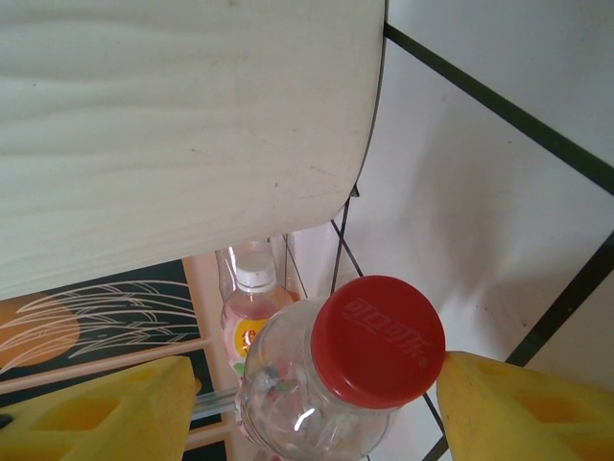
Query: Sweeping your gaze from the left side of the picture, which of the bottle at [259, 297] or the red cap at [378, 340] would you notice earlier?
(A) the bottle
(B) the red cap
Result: (A) the bottle
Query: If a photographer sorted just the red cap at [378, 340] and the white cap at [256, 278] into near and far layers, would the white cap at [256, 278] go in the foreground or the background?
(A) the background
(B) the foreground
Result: (A) the background
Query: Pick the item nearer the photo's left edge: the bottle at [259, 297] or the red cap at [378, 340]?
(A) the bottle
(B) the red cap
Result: (A) the bottle
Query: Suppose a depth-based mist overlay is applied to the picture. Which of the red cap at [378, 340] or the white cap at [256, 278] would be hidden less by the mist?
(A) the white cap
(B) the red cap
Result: (B) the red cap
